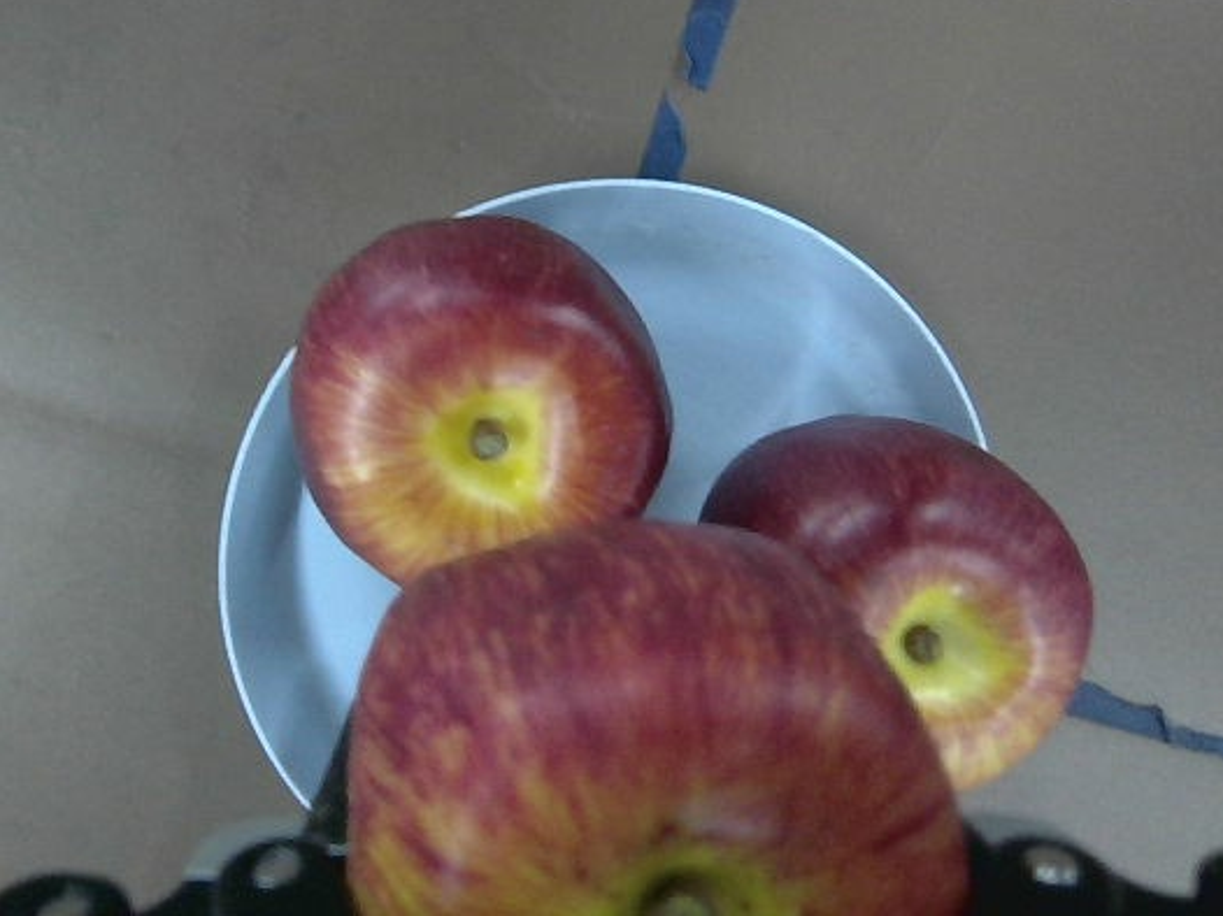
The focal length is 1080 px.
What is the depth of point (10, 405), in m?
0.260
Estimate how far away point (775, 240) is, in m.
0.248
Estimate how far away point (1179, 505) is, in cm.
27.7
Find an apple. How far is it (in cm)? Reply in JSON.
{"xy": [621, 717], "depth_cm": 10.4}
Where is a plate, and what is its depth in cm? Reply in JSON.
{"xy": [777, 333], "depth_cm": 25.9}
